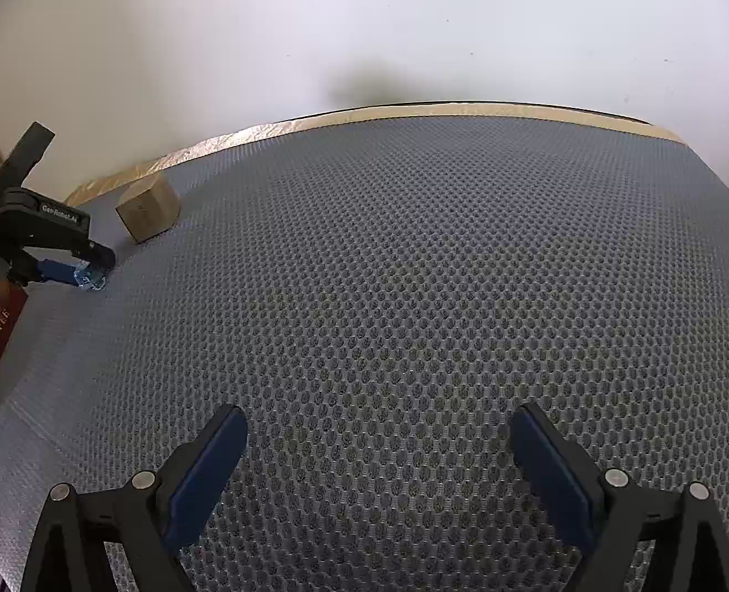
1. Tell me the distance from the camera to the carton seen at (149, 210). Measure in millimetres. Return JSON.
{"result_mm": 278}
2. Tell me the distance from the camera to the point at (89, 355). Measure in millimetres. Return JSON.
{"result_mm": 203}
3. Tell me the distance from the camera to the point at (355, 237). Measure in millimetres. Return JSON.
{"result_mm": 223}
